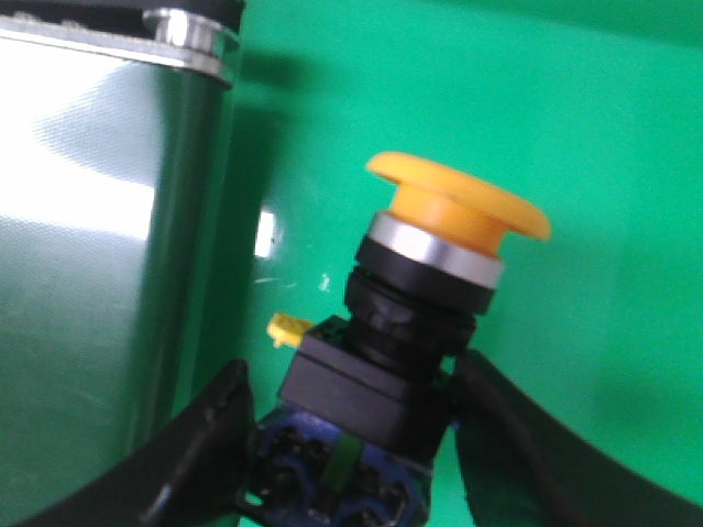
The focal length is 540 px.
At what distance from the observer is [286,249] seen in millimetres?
219

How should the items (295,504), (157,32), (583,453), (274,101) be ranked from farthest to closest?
(274,101) > (157,32) > (295,504) > (583,453)

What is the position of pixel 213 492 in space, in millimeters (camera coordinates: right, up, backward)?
(-21, -35, -85)

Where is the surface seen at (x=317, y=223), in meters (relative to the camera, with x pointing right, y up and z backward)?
(-0.014, 0.016, -0.220)

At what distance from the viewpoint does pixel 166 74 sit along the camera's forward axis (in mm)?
150

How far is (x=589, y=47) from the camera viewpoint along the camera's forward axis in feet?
0.726

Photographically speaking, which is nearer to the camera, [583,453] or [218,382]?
[583,453]

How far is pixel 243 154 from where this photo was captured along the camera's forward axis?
21.7 centimetres

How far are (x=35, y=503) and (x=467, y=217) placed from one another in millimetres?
142

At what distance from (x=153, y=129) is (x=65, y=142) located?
2.4cm

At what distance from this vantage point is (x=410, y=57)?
0.219 meters

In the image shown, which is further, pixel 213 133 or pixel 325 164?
pixel 325 164

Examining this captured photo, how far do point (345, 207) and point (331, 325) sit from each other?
0.110m

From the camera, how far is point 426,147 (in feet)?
0.723

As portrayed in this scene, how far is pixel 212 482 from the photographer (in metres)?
0.084

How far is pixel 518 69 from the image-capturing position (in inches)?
8.69

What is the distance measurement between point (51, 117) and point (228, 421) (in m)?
0.107

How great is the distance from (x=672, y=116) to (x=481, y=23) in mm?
88

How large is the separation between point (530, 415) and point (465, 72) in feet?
0.553

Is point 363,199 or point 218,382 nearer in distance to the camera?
point 218,382

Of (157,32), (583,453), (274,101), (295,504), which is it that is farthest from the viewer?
(274,101)

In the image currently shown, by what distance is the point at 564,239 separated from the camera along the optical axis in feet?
0.736

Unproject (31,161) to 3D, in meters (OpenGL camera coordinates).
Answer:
(-0.088, 0.028, -0.149)
